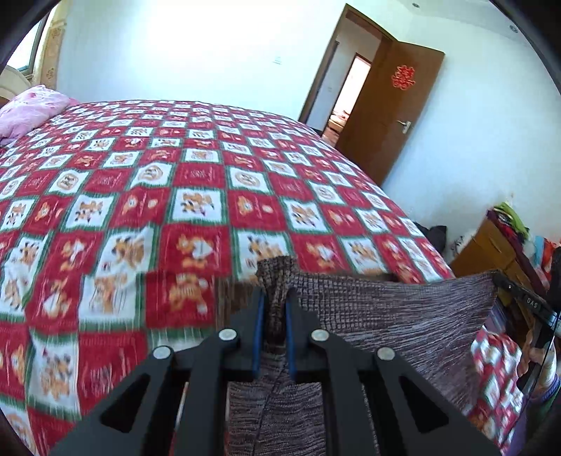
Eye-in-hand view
Q: From the camera's point of view, is pixel <218, 184> or pixel <403, 205> farther away?
A: pixel <218, 184> B: pixel <403, 205>
A: B: pixel <403, 205>
Q: How far off is pixel <193, 66> from whoever took this picture?
A: 1.28m B: 0.91m
A: A: 1.28m
Q: What's the distance to pixel <357, 152> from the camera position?
A: 2.30m B: 4.64m C: 9.36m
A: A: 2.30m
Q: How far is pixel <403, 205> away from pixel <193, 66>?
A: 2.36m B: 1.48m C: 3.78m D: 0.93m
A: A: 2.36m
Q: Between pixel <218, 184> and pixel <445, 225>, what's the distance?
A: 4.05m B: 1.95m C: 0.94m
A: B: 1.95m
Q: What is the true 3D distance from pixel <265, 135> to pixel <442, 164>?
A: 3.75m B: 1.74m
A: B: 1.74m
Q: Tell me: pixel <445, 225> or pixel <265, 135>, which is nearer the camera?
A: pixel <445, 225> B: pixel <265, 135>
A: B: pixel <265, 135>
Q: What's the distance from my viewpoint to pixel <442, 164>?
A: 0.75m B: 1.42m C: 0.39m D: 2.71m
A: B: 1.42m
